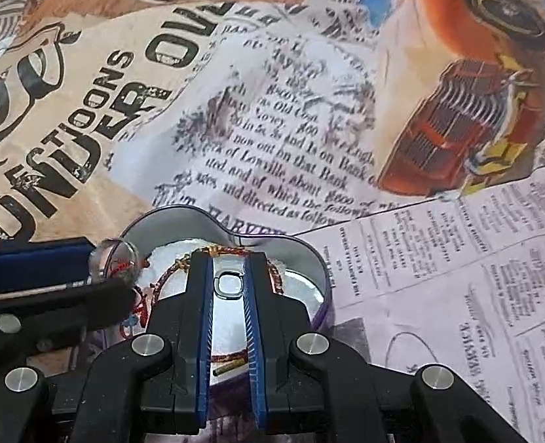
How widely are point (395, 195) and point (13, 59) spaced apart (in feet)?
1.571

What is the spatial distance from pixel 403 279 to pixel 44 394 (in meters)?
0.169

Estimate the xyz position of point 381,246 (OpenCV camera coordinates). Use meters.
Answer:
(0.057, 0.014, 0.206)

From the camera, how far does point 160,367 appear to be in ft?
0.249

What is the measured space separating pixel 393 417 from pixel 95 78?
294 millimetres

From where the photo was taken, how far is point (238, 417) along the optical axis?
0.156m

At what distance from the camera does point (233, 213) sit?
0.227m

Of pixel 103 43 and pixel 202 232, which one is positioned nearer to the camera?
pixel 202 232

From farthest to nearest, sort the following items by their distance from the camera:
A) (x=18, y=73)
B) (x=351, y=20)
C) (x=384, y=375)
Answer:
(x=351, y=20) → (x=18, y=73) → (x=384, y=375)

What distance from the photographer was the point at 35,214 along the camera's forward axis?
199mm

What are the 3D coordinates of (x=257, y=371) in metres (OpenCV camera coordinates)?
(-0.002, 0.030, 0.078)

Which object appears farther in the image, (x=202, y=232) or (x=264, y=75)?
(x=264, y=75)

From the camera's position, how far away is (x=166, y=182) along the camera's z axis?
9.06 inches

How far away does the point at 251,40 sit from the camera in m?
0.257

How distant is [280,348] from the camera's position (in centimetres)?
8.4

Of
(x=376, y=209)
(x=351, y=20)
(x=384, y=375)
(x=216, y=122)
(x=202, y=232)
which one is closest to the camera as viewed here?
(x=384, y=375)

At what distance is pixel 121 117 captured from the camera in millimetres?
257

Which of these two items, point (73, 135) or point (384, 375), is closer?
point (384, 375)

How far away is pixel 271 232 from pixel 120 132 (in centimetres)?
11.0

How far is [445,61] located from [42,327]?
40.6 cm

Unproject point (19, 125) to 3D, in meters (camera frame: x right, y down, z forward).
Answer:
(-0.183, -0.066, 0.246)

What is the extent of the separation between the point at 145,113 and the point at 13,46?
0.372 metres

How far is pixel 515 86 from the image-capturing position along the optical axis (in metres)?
0.293
